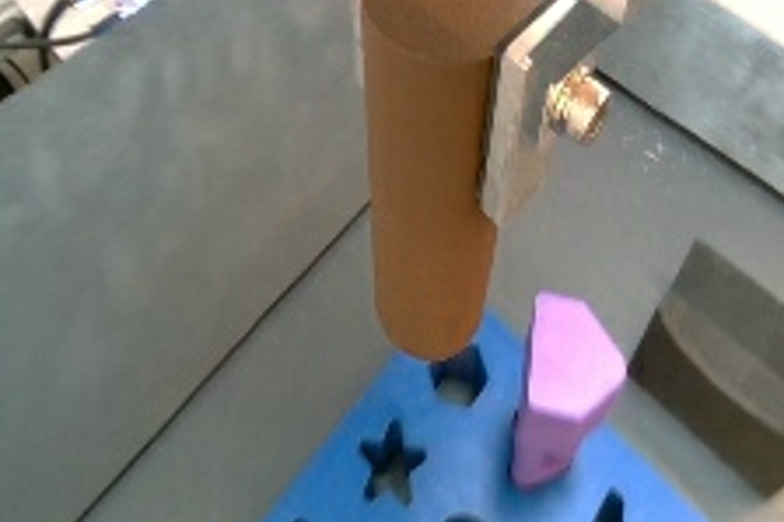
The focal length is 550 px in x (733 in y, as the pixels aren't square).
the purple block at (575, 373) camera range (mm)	287
